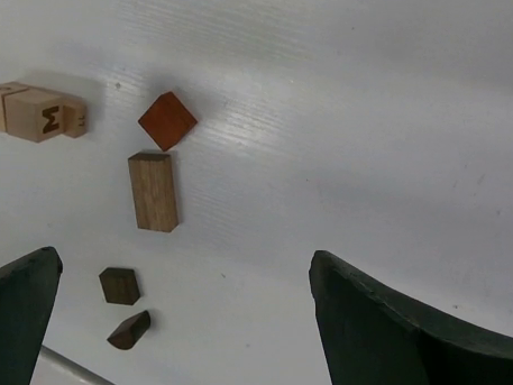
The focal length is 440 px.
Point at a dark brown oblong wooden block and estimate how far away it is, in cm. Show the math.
Location: (120, 289)
Opposite edges: (114, 267), (125, 305)
Size in the image = sqrt((125 - 114)^2 + (305 - 267)^2) = 40 px
True size ≈ 3.5 cm
Distance = focal length * true size / size in the image = 440 * 3.5 / 40 = 38.5 cm
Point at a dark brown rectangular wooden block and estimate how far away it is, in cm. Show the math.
Location: (150, 168)
Opposite edges: (149, 153), (158, 231)
Size in the image = sqrt((158 - 149)^2 + (231 - 153)^2) = 79 px
True size ≈ 6.1 cm
Distance = focal length * true size / size in the image = 440 * 6.1 / 79 = 34.0 cm
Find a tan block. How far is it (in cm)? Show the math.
Location: (34, 110)
Opposite edges: (6, 117), (62, 114)
Size in the image = sqrt((62 - 6)^2 + (117 - 114)^2) = 56 px
True size ≈ 4.0 cm
Distance = focal length * true size / size in the image = 440 * 4.0 / 56 = 31.4 cm
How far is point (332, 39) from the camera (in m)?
0.26
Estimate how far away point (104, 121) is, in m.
0.34
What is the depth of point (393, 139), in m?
0.26
